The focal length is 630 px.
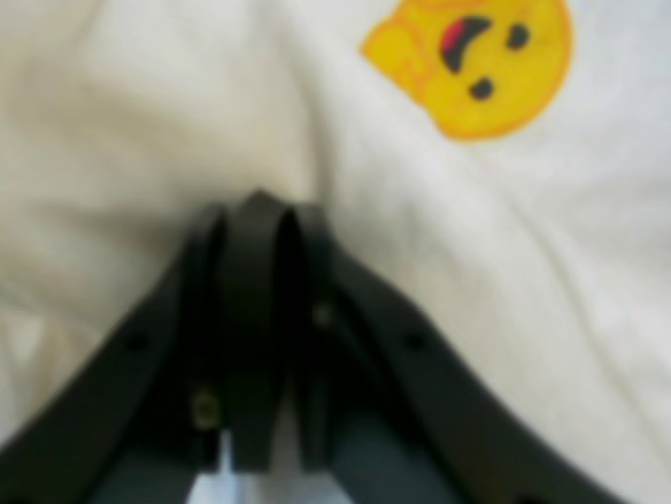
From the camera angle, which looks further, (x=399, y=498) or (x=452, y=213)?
(x=452, y=213)

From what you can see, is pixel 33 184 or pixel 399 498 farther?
pixel 33 184

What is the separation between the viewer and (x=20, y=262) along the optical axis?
13.3 centimetres

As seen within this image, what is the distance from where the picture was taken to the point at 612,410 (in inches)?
5.11

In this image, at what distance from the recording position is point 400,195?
0.127 m

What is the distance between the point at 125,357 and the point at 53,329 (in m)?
0.071

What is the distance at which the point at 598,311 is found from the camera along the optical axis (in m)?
0.129

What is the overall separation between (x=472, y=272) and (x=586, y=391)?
0.110ft

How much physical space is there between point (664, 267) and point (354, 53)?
74 millimetres

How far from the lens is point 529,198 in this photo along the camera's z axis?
13.0 centimetres

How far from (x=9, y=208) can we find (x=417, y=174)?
88 mm

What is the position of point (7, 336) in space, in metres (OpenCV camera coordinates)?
(-0.077, 0.020, 0.141)

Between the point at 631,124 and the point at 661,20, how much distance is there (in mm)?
20

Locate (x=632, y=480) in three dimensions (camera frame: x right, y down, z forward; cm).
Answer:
(6.0, 4.6, 13.1)

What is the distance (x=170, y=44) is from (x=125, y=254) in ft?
0.146

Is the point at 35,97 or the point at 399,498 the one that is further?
the point at 35,97

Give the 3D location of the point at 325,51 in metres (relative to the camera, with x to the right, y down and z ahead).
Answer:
(-0.002, -0.040, 0.129)

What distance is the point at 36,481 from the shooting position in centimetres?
5.8

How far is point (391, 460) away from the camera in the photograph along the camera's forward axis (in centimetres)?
7.8

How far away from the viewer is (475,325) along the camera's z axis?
12.9cm

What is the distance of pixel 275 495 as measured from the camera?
0.395 ft
